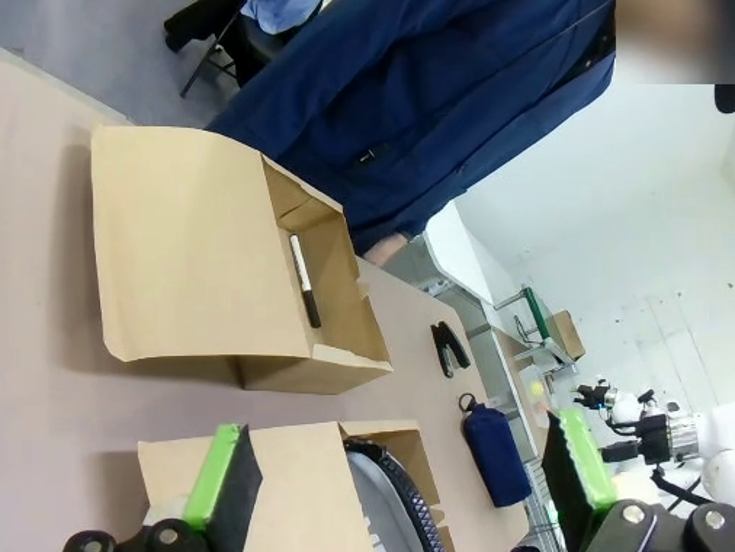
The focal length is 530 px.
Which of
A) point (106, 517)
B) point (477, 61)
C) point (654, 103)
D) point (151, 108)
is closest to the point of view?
point (106, 517)

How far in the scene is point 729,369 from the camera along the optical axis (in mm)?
2763

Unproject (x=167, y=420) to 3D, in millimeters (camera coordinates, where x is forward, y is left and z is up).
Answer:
(410, 168, -120)

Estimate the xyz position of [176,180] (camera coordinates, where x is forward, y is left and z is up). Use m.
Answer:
(0.454, 0.174, 0.087)

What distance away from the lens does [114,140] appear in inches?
16.88

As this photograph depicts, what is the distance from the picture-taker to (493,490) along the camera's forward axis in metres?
0.970

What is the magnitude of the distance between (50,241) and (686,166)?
3.718 metres

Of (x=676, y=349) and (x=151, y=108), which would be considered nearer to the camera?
(x=151, y=108)

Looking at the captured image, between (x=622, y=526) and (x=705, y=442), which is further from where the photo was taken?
(x=705, y=442)

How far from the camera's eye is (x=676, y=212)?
324.8cm

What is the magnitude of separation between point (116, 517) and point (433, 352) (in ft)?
2.516

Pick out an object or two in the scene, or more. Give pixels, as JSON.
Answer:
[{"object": "slim pen", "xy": [302, 278]}]

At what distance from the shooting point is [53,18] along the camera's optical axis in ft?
4.705

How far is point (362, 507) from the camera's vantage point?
481 millimetres

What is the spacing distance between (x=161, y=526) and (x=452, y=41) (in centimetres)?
73.3

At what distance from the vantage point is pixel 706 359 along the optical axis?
2.874 meters

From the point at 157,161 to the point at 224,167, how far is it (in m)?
0.073

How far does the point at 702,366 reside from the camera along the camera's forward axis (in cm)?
287.4
